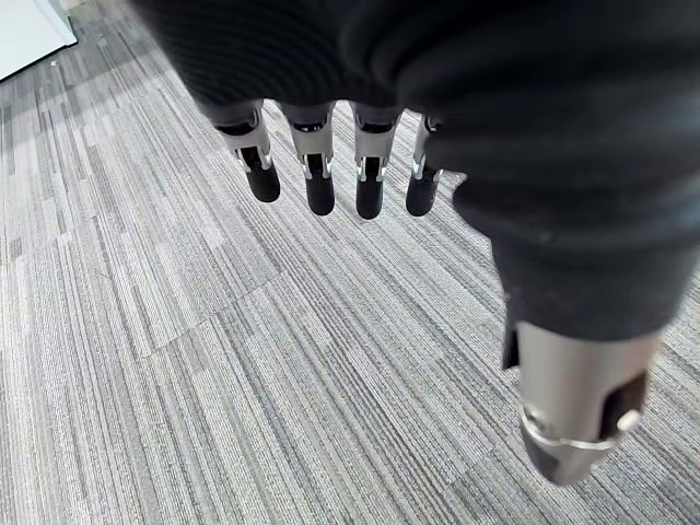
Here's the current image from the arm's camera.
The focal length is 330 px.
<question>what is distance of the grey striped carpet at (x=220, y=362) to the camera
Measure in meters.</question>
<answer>Maybe 0.609 meters.</answer>
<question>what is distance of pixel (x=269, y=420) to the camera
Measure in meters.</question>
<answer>Maybe 0.545 meters.</answer>
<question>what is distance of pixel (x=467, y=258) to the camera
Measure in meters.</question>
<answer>Maybe 0.645 meters.</answer>
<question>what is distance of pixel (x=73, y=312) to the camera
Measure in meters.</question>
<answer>Maybe 0.717 meters.</answer>
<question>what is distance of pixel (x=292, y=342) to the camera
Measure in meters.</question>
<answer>Maybe 0.608 meters.</answer>
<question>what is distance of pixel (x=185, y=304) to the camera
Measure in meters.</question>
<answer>Maybe 0.685 meters.</answer>
